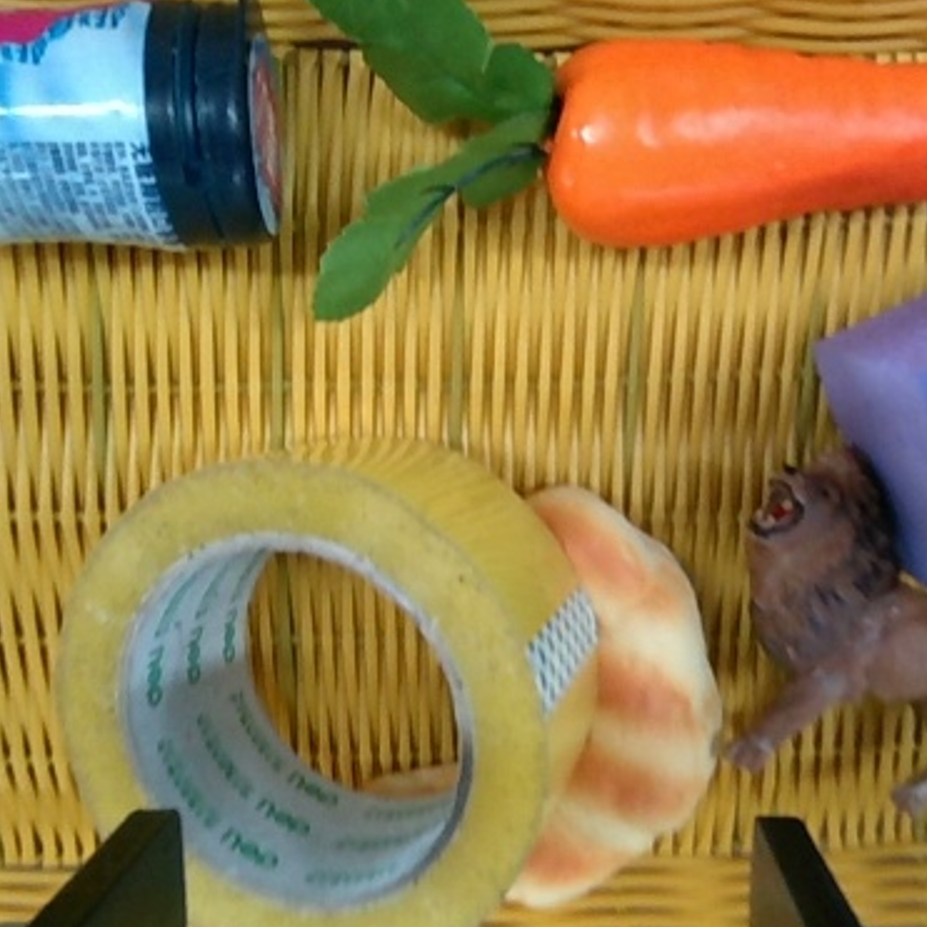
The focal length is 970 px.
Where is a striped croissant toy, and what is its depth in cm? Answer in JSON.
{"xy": [638, 708], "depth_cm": 23.2}
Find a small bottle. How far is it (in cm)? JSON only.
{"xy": [36, 121], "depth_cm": 17.6}
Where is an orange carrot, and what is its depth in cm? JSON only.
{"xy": [833, 136], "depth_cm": 20.5}
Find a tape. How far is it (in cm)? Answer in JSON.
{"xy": [336, 503], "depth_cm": 18.7}
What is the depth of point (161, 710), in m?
0.218
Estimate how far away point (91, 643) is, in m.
0.205
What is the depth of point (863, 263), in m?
0.241
